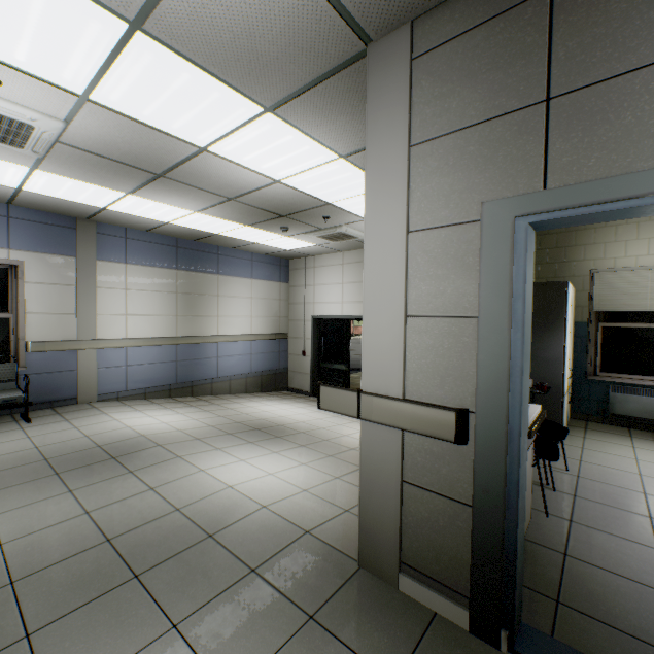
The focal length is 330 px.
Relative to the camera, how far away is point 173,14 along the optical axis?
185 cm

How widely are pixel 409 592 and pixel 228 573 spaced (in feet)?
3.64

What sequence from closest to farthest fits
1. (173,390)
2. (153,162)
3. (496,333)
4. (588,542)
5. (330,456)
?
(496,333) < (588,542) < (153,162) < (330,456) < (173,390)

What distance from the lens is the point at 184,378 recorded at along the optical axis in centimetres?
740

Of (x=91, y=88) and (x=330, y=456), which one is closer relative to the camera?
(x=91, y=88)

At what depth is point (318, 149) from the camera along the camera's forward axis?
3.31m

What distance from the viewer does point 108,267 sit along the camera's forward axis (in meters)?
6.19

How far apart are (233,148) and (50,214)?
430 centimetres

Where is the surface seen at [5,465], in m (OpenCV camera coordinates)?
(-3.40, 1.46, 3.48)

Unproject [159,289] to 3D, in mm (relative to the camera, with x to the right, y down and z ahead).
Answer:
(-3523, -779, 6909)

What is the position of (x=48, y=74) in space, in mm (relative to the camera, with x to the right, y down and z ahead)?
(-1960, -1778, 2321)

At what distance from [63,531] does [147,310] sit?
5.01 m

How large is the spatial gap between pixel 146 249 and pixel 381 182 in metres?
6.21

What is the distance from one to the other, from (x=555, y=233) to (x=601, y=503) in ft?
14.3

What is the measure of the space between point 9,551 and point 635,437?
6.90 meters

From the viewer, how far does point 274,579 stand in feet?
6.62

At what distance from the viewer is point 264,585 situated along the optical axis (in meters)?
1.97

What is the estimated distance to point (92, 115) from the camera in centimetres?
280

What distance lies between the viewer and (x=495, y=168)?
5.30 ft

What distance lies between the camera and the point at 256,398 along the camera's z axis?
8.10 m

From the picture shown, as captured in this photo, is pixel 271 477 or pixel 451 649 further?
pixel 271 477

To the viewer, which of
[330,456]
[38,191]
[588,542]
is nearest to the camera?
[588,542]
